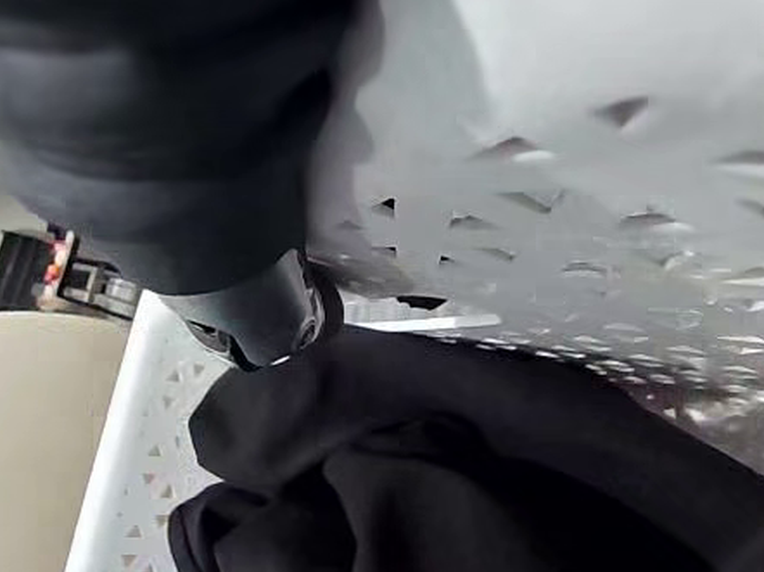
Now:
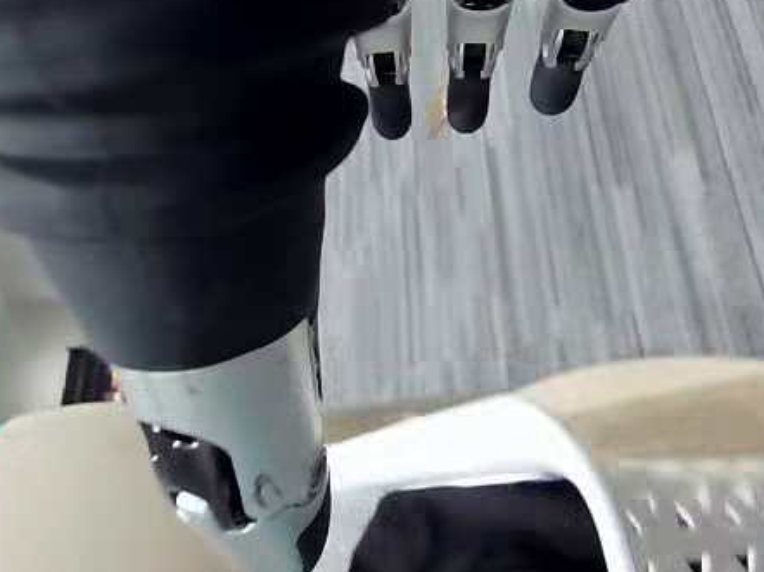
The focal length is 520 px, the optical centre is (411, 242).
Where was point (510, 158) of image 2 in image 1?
hidden
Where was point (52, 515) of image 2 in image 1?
[13, 404]
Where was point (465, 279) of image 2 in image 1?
hidden
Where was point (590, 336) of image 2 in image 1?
hidden
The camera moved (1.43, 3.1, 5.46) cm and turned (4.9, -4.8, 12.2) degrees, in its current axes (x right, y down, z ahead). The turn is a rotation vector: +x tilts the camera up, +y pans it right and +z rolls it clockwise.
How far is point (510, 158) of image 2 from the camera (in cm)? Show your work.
Match in image 1: hidden, so can't triangulate
Depth: about 110.7 cm
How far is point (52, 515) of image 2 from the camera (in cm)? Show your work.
Match in image 1: (13, 404)
Lens distortion: small
Without the rotation = (13, 404) rotated by (-4.9, 4.8, -12.2) degrees = (111, 519)
Parallax in x = 111 - 52 = 59 px
Pixels from centre = 111 - 411 = -300 px
Depth = (focal length * move right - pixels from centre * move ahead) / parallax = (520 * 1.43 - (-300) * 5.46) / 59 = (743.6 - (-1638)) / 59 = 2381.6 / 59 = 40.4 cm
